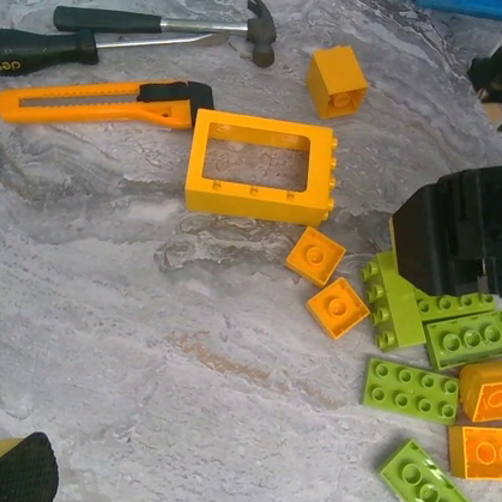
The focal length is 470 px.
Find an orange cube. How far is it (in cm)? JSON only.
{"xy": [337, 80], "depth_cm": 34.7}
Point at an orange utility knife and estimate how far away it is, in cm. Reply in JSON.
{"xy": [100, 102], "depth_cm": 34.5}
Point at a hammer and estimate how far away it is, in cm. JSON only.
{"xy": [171, 22], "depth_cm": 36.7}
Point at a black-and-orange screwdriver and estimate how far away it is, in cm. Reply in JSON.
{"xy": [14, 50], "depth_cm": 33.0}
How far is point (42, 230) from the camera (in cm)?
32.1
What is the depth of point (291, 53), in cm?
38.7
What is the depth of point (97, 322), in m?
0.309
